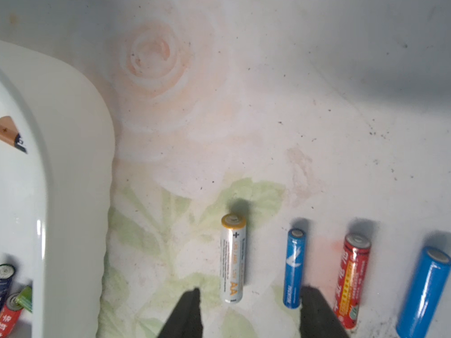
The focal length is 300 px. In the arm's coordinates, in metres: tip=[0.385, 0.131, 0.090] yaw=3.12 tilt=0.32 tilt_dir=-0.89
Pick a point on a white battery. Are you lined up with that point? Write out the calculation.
White battery: at (234, 228)
Where the gripper would land: (272, 191)
Offset right in the image ≈ -0.019 m
Offset up in the image ≈ -0.018 m
Image right, in the arm's axes = (cos(yaw), sin(yaw)) = (cos(3.12), sin(3.12)) = (-1.000, 0.022)
Image up, in the arm's axes = (-sin(yaw), cos(yaw)) = (-0.022, -1.000)
Move = offset right × image right + offset up × image up = -0.019 × (-1.000, 0.022) + (-0.018) × (-0.022, -1.000) = (0.019, 0.018) m
Target = tip + move = (0.385, 0.131) + (0.019, 0.018) = (0.404, 0.149) m
Length of the move = √(0.019² + 0.018²) = 0.026 m
Lined up (within 0.02 m)? 0.026 ≥ 0.02, so no
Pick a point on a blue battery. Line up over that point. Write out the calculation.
Blue battery: at (434, 264)
Where the gripper would land: (272, 191)
Offset right in the image ≈ 0.083 m
Offset up in the image ≈ -0.024 m
Image right, in the arm's axes = (cos(yaw), sin(yaw)) = (cos(3.12), sin(3.12)) = (-1.000, 0.022)
Image up, in the arm's axes = (-sin(yaw), cos(yaw)) = (-0.022, -1.000)
Move = offset right × image right + offset up × image up = 0.083 × (-1.000, 0.022) + (-0.024) × (-0.022, -1.000) = (-0.082, 0.026) m
Target = tip + move = (0.385, 0.131) + (-0.082, 0.026) = (0.303, 0.157) m
Length of the move = √((-0.082)² + 0.026²) = 0.086 m
Lined up to begin with (within 0.02 m)? 0.086 ≥ 0.02, so no
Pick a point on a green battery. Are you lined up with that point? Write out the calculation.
Green battery: at (25, 297)
Where the gripper would land: (272, 191)
Offset right in the image ≈ -0.173 m
Offset up in the image ≈ -0.090 m
Image right, in the arm's axes = (cos(yaw), sin(yaw)) = (cos(3.12), sin(3.12)) = (-1.000, 0.022)
Image up, in the arm's axes = (-sin(yaw), cos(yaw)) = (-0.022, -1.000)
Move = offset right × image right + offset up × image up = -0.173 × (-1.000, 0.022) + (-0.090) × (-0.022, -1.000) = (0.175, 0.086) m
Target = tip + move = (0.385, 0.131) + (0.175, 0.086) = (0.560, 0.217) m
Length of the move = √(0.175² + 0.086²) = 0.195 m
Lined up (within 0.02 m)? 0.195 ≥ 0.02, so no
